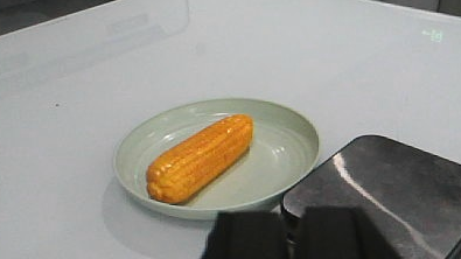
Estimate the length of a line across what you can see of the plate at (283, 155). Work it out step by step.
Actual size ≈ 19.3 cm
Opposite edges: (117, 178), (317, 137)
Size in pixels = √((317 − 117)² + (178 − 137)²) = 204 px
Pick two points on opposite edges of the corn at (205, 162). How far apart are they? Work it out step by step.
Actual size ≈ 4.4 cm
Opposite edges: (187, 139), (216, 177)
Size in pixels = √((216 − 187)² + (177 − 139)²) = 48 px
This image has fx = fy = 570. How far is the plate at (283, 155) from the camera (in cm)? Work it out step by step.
Depth = focal length × actual size / size in pixels = 570 × 19.3 / 204 = 53.9 cm
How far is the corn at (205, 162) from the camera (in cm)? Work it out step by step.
Depth = focal length × actual size / size in pixels = 570 × 4.4 / 48 = 52.2 cm
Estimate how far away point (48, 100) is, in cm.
71.6
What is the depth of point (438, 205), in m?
0.444
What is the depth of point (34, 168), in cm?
58.1
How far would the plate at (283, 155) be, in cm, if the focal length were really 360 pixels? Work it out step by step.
Depth = focal length × actual size / size in pixels = 360 × 19.3 / 204 = 34.1 cm
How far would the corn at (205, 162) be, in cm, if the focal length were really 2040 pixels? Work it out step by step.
Depth = focal length × actual size / size in pixels = 2040 × 4.4 / 48 = 187.0 cm
